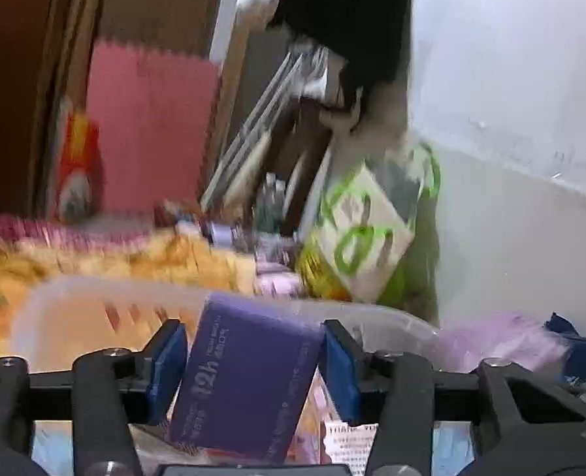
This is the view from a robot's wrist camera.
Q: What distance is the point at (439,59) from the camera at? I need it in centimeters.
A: 113.1
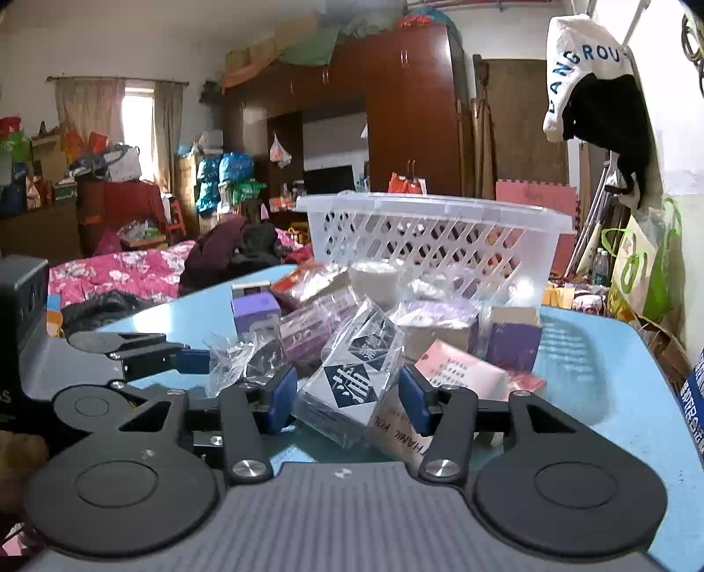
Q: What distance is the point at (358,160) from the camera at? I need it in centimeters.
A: 309.3
